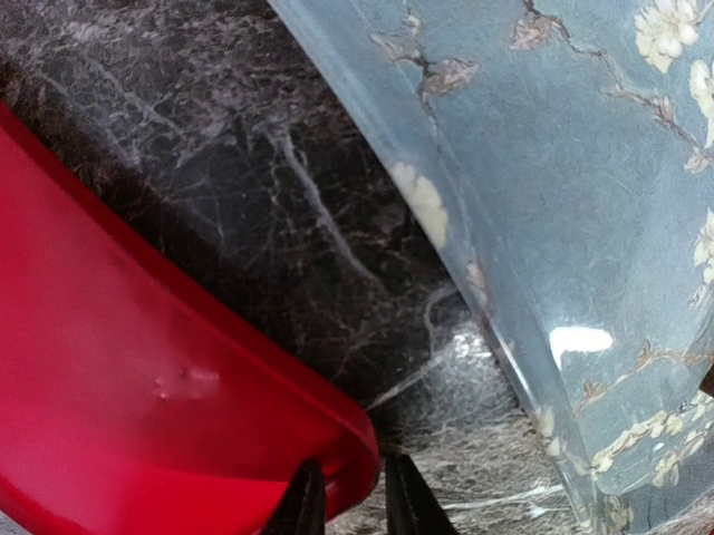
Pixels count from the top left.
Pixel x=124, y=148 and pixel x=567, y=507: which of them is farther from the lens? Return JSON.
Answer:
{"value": "pixel x=567, y=507"}
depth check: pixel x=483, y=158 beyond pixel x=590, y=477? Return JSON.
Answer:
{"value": false}
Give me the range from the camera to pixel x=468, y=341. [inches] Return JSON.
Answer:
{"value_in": 3.2}
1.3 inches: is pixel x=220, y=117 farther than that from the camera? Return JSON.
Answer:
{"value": true}
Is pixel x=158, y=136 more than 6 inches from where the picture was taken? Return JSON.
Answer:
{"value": false}
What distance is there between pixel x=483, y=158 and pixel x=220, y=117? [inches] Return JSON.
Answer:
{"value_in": 1.9}
